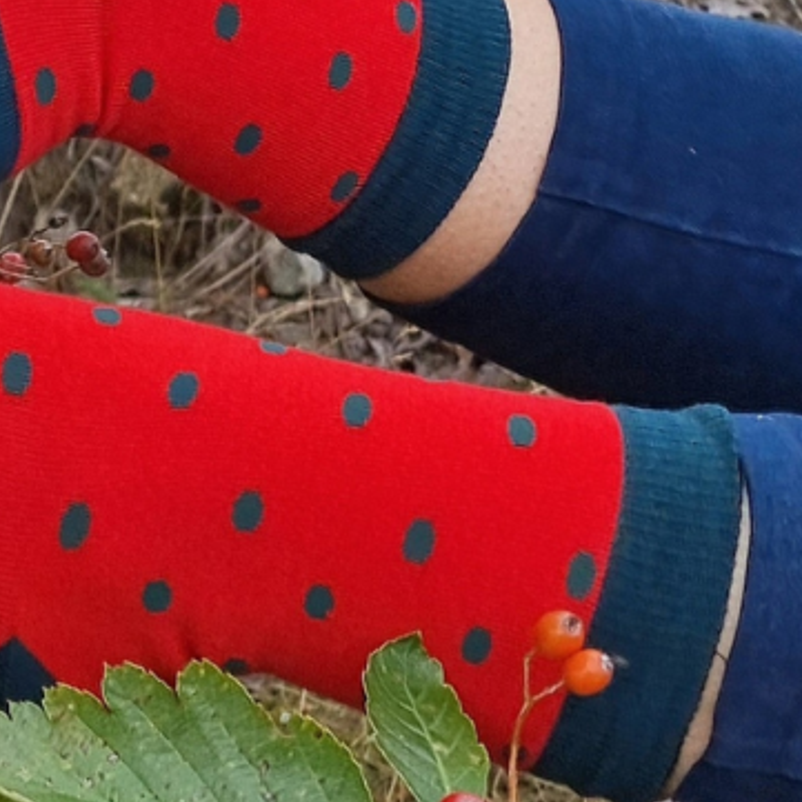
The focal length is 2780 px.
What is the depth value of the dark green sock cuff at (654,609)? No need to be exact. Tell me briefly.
0.68 meters, roughly.
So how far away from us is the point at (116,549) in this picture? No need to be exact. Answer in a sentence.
Its depth is about 0.70 meters.
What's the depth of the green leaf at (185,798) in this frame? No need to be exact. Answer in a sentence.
That's 0.54 meters.
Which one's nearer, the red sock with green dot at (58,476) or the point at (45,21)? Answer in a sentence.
It's the red sock with green dot at (58,476).
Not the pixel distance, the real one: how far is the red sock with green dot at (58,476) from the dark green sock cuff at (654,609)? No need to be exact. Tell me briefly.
Close to 0.15 meters.
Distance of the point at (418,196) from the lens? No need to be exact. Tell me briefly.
0.85 meters, roughly.
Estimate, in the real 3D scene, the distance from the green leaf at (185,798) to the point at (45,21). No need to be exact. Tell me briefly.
Best guess: 0.35 meters.
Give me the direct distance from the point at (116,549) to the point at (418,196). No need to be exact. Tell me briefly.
approx 0.19 meters
